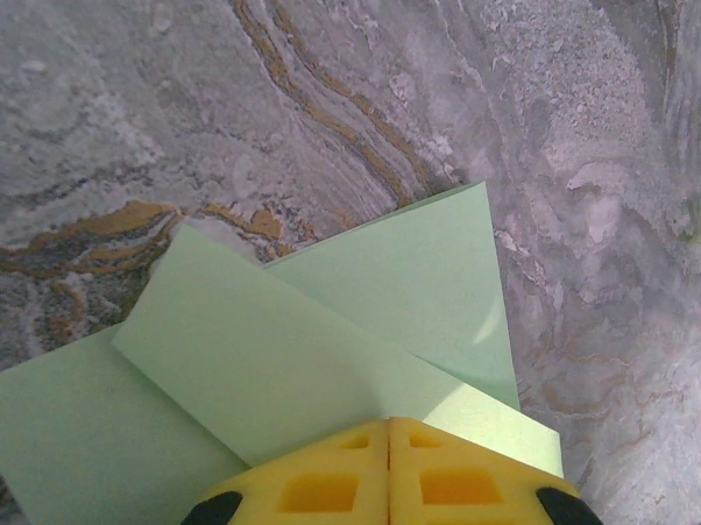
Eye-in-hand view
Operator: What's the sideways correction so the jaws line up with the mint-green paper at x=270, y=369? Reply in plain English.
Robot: Close to 19 mm to the left.
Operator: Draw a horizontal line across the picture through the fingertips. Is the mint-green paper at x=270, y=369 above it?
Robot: Yes.
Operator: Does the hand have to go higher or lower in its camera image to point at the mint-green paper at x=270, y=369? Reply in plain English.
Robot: Up, toward the mint-green paper at x=270, y=369.
